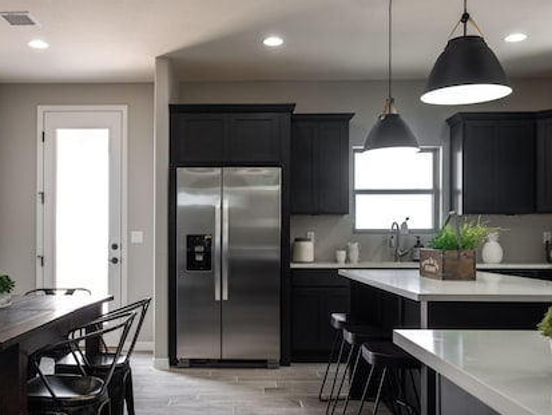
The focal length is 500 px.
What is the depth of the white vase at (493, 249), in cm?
507.4
